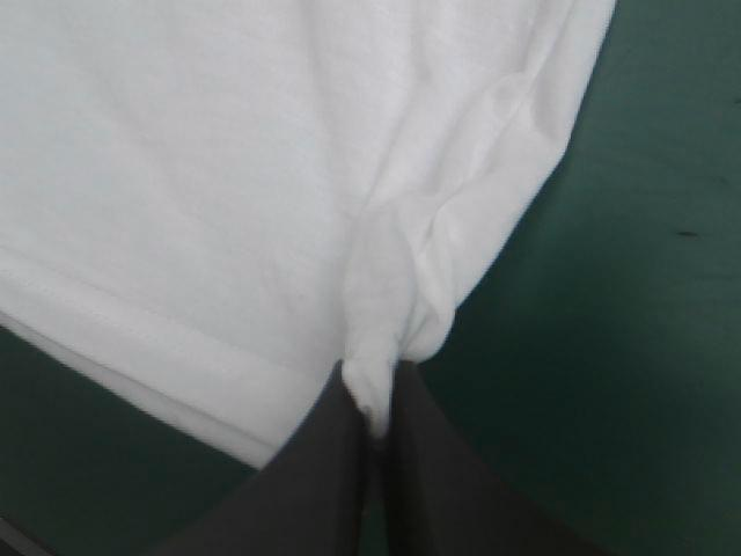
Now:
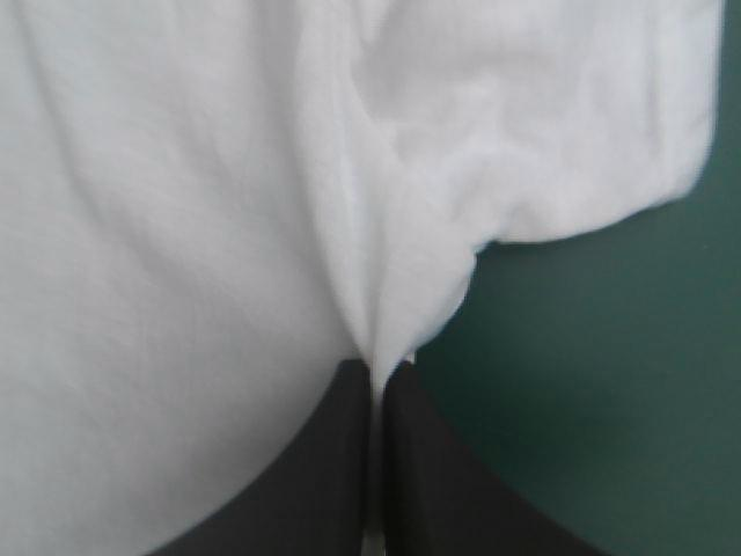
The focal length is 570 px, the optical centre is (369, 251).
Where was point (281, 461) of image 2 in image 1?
on the gripper
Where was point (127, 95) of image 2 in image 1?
out of view
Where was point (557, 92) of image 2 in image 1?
out of view
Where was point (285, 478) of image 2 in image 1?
on the gripper
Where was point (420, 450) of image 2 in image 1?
on the gripper
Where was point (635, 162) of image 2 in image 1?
out of view
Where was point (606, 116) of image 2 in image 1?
out of view
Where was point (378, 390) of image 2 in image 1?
on the gripper
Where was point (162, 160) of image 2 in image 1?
out of view
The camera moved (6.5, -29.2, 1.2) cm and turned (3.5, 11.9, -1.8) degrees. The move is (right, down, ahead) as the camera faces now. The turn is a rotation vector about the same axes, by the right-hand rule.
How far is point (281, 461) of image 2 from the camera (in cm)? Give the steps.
Same point in image 1: it moves with the camera, so can't triangulate
Depth by eye ≈ 8.1 cm
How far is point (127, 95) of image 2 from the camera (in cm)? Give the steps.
Same point in image 1: out of view, so can't triangulate
Depth by eye ≈ 15.3 cm
